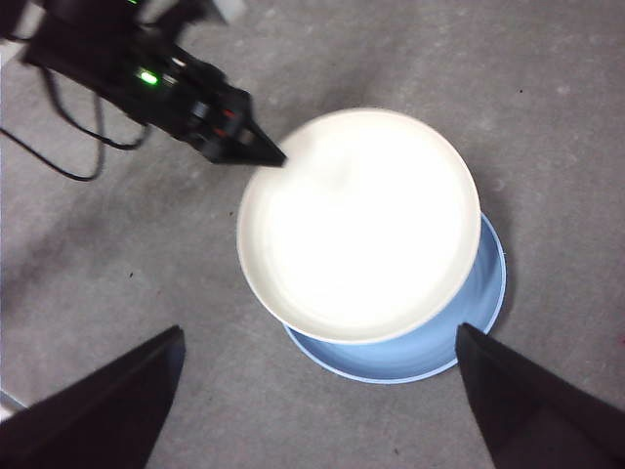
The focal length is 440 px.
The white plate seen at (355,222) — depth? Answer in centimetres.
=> 39.1
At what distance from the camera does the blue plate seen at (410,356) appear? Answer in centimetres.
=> 36.0
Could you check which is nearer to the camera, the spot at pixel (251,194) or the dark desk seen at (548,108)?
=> spot at pixel (251,194)
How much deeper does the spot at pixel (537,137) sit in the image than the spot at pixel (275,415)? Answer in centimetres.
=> 8.0
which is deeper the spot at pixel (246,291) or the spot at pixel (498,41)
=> spot at pixel (498,41)
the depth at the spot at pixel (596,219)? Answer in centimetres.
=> 39.0
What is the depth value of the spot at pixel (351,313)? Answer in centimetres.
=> 35.9
